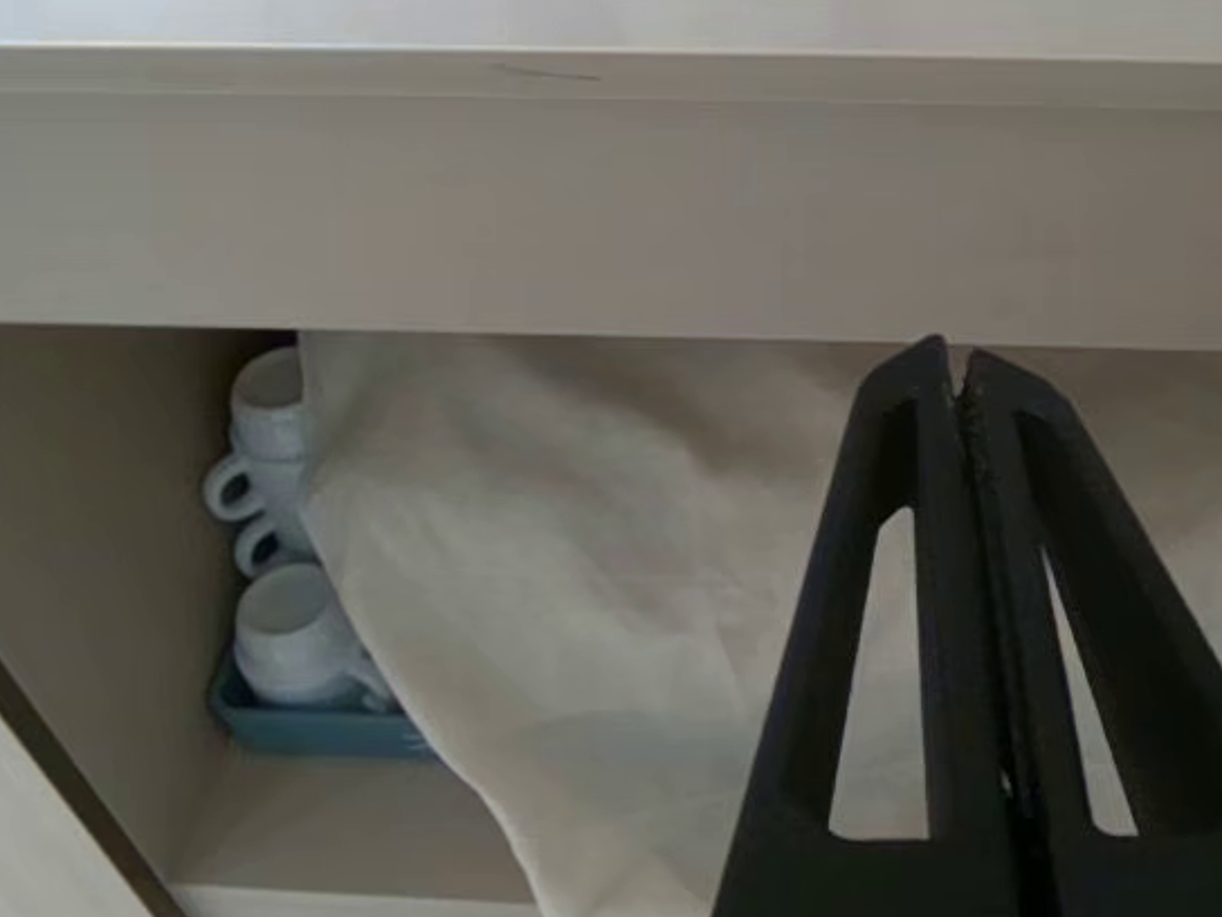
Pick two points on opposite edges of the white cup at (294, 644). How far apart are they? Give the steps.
Physical size ≈ 7.5 cm
Endpoints: (258, 579), (326, 701)
Size in the image = √((326 − 258)² + (701 − 579)²) = 140 px
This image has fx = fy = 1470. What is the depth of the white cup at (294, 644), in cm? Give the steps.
Depth = focal length × physical size / size in the image = 1470 × 7.5 / 140 = 78.8 cm
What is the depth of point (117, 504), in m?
0.71
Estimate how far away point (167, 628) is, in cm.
75.2
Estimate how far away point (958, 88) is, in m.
0.38
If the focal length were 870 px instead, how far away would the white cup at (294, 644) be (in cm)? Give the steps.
Depth = focal length × physical size / size in the image = 870 × 7.5 / 140 = 46.6 cm
